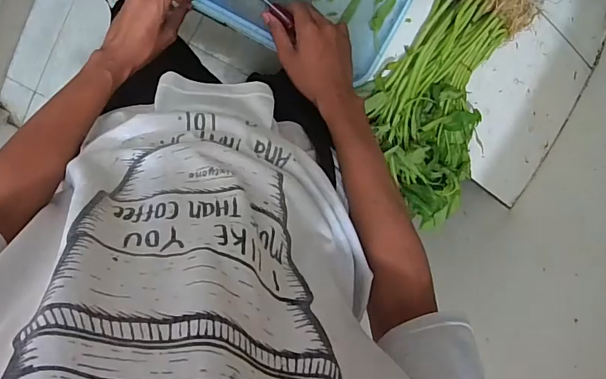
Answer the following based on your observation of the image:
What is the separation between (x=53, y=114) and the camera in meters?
0.405

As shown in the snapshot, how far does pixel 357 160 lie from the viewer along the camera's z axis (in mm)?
507

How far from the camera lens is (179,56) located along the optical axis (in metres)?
0.812

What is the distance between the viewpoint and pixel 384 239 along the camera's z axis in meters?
0.460

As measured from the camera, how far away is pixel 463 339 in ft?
1.244

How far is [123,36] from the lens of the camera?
0.489 metres

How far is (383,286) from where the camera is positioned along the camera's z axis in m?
0.452

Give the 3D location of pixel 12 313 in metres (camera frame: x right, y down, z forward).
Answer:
(-0.162, 0.076, 0.225)

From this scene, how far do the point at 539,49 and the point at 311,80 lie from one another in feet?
1.498

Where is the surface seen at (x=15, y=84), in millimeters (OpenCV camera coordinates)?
(-959, -357, 1331)

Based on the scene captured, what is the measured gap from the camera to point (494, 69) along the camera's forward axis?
2.328ft

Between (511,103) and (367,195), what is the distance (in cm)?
41.6

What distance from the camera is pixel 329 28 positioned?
542mm

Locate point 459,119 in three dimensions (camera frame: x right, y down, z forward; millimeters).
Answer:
(241, -97, 671)

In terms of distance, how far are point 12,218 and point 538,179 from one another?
2.720 ft
